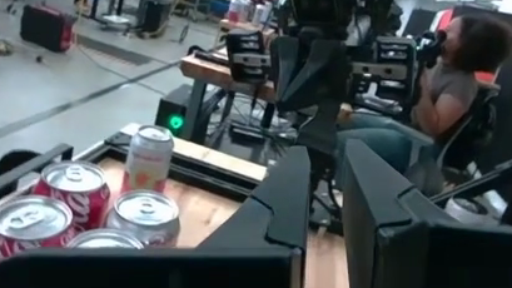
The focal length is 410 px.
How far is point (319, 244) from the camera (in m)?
0.685
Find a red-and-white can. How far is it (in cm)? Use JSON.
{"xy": [73, 183], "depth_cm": 35.7}
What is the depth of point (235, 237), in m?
0.061
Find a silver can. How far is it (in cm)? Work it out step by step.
Pixel: (145, 214)
Edge pixels: (116, 201), (178, 232)
Apparent span = √((178 − 116)² + (232 − 201)²) = 69 px
Physical span ≈ 6.0 cm
Depth = focal length × physical span ÷ apparent span = 410 × 6.0 ÷ 69 = 35.7 cm
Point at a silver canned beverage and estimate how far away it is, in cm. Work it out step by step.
Pixel: (148, 164)
Edge pixels: (128, 155), (169, 163)
Apparent span = √((169 − 128)² + (163 − 155)²) = 42 px
Physical span ≈ 6.2 cm
Depth = focal length × physical span ÷ apparent span = 410 × 6.2 ÷ 42 = 60.5 cm
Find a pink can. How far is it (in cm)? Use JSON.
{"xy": [31, 222], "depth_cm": 29.7}
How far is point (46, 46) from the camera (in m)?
4.357
